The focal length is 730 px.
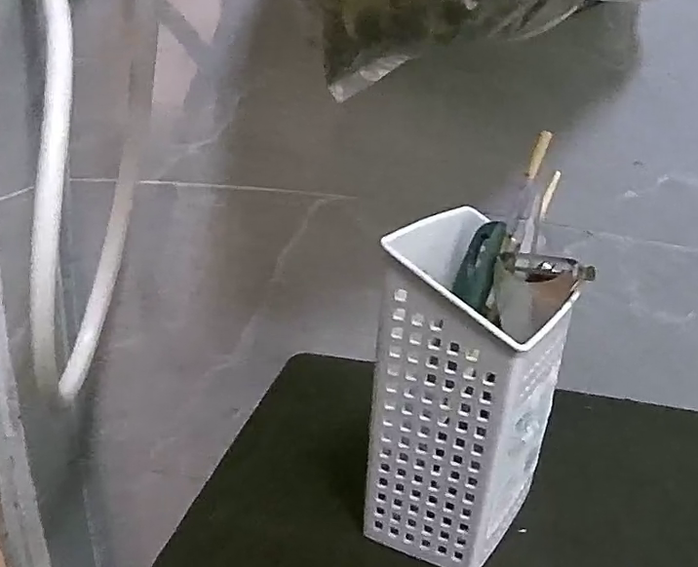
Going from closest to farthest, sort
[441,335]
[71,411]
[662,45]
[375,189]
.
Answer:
[441,335]
[662,45]
[375,189]
[71,411]

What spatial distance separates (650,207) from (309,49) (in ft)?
1.05

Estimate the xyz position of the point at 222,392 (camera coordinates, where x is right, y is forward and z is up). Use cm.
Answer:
(-13.3, 75.2, -11.2)

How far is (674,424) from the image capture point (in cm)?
57.7

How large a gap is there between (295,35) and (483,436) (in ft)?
1.36

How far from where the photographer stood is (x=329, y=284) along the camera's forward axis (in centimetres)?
68.0

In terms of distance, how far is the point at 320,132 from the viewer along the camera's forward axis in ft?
2.11

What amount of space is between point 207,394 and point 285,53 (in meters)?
0.36

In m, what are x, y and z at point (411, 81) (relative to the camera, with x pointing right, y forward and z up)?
(0.052, 0.603, 0.173)

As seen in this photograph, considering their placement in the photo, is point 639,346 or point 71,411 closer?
point 639,346

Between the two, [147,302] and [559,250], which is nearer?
[559,250]

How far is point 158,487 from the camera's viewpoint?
32.29 inches

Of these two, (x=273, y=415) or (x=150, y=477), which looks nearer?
(x=273, y=415)

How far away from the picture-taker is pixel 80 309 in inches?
29.49

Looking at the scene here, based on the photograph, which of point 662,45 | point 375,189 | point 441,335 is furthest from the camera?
point 375,189

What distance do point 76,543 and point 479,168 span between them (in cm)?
63.6

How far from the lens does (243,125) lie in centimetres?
66.5

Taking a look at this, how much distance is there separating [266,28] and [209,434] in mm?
428

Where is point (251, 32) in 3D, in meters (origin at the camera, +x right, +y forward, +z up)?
(-0.089, 0.636, 0.232)

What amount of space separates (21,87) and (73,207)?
0.15 metres

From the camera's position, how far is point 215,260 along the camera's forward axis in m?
0.71

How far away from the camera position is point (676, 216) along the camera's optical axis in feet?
1.83

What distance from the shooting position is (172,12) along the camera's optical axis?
25.82 inches
